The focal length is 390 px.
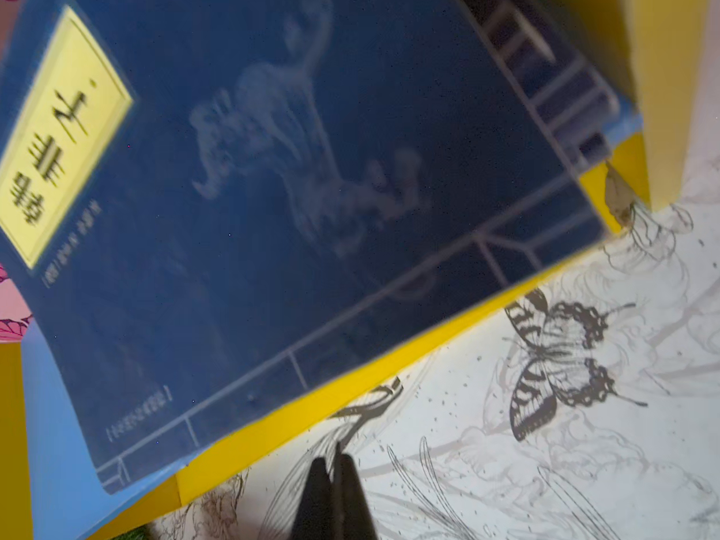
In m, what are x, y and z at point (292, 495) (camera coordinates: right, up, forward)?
(-0.060, -0.183, 0.341)

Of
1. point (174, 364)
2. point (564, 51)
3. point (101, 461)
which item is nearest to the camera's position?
point (564, 51)

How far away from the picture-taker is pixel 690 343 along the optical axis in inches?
7.71

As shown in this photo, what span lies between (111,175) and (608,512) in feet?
0.868

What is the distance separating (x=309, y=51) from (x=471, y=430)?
9.28 inches

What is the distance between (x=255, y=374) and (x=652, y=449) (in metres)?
0.203

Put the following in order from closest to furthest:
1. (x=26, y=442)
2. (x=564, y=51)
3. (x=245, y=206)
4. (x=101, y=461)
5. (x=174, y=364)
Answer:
1. (x=564, y=51)
2. (x=245, y=206)
3. (x=174, y=364)
4. (x=101, y=461)
5. (x=26, y=442)

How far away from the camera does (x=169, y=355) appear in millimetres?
117

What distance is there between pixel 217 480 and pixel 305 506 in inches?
14.64

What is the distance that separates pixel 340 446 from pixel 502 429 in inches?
5.11

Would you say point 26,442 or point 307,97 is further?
point 26,442

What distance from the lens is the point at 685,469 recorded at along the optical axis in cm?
19.5

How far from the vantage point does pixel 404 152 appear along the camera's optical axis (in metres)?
0.072

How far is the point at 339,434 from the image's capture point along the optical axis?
0.314 metres

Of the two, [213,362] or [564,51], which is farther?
[213,362]

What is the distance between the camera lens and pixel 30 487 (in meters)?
0.336

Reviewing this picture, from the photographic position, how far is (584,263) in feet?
0.730

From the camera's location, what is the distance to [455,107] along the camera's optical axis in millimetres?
67

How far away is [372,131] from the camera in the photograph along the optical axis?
7.4 centimetres

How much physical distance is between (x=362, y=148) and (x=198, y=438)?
0.314 feet

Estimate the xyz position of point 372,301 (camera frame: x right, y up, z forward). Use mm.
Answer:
(2, -6, 81)

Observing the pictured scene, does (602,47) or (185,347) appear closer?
(602,47)

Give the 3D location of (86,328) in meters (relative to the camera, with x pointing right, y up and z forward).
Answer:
(-0.100, -0.020, 0.135)
